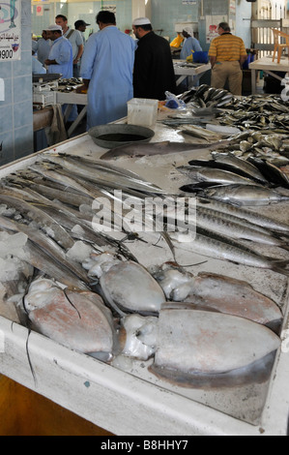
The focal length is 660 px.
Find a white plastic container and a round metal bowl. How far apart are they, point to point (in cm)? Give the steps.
White plastic container: pixel (142, 111), depth: about 463.9 cm
Round metal bowl: pixel (120, 135), depth: about 433.0 cm
Difference across the image: about 25.3 cm
Depth difference = 463.9 - 433.0 = 30.9 cm
Total distance = sqrt(difference across the image^2 + depth difference^2) = sqrt(25.3^2 + 30.9^2) = 39.9 cm
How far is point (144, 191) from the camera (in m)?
3.477
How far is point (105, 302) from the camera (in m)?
2.816
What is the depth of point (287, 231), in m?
3.251
